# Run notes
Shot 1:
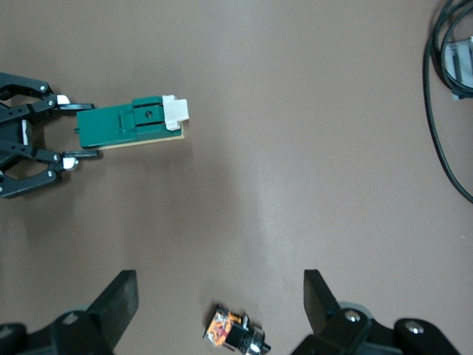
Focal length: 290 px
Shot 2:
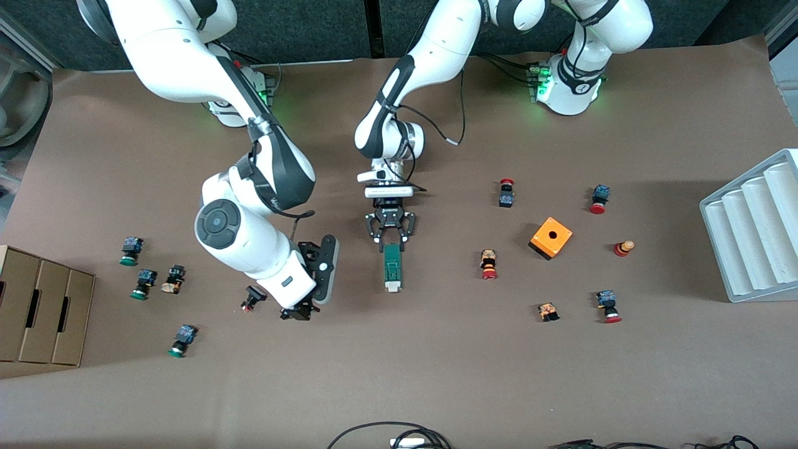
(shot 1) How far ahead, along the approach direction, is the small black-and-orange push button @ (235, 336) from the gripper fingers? 14.7 centimetres
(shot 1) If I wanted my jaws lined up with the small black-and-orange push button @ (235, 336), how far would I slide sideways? 0.9 centimetres to the right
